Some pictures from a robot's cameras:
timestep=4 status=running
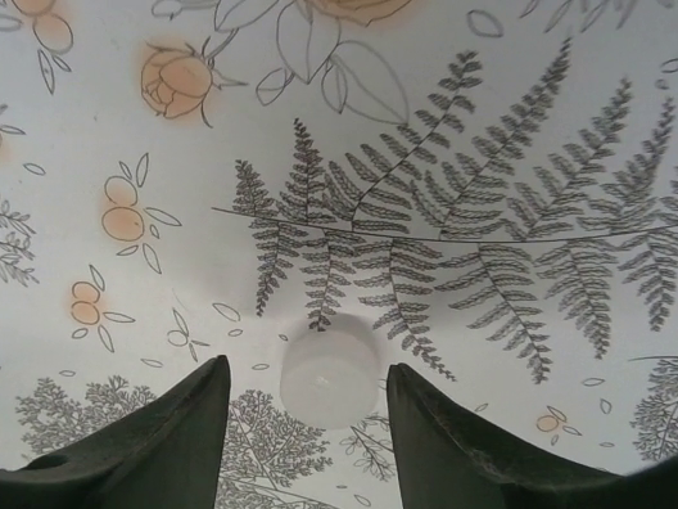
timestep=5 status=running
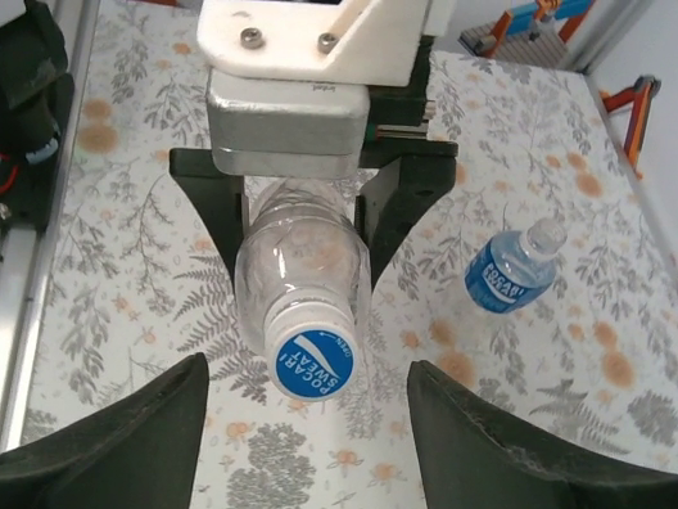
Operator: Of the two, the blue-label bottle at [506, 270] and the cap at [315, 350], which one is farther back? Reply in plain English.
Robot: The blue-label bottle is the more distant one.
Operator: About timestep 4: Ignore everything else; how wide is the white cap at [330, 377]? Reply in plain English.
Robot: 1.2 inches wide.
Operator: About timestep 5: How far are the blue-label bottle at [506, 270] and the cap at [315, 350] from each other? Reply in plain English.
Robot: Estimated: 11.9 inches.
